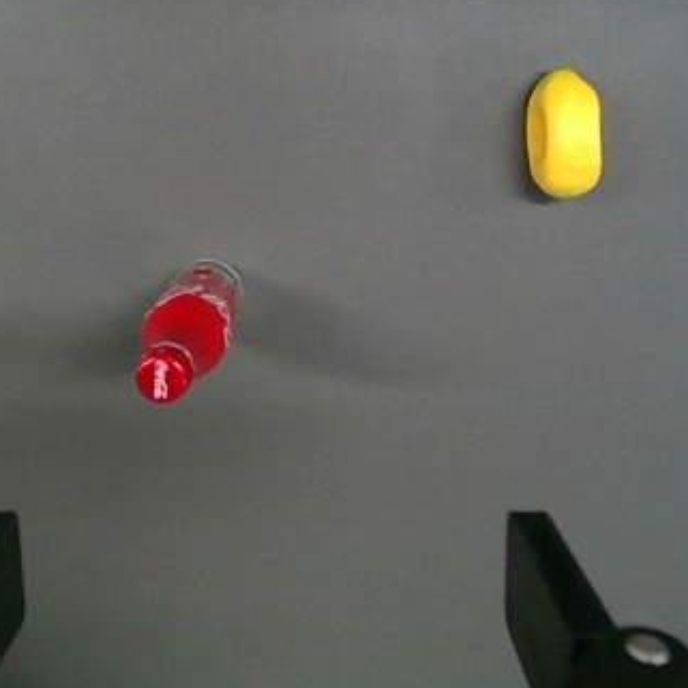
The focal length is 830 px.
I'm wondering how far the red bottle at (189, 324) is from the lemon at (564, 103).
28.0 centimetres
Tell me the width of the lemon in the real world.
5.0 centimetres
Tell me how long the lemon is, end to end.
8.6 centimetres
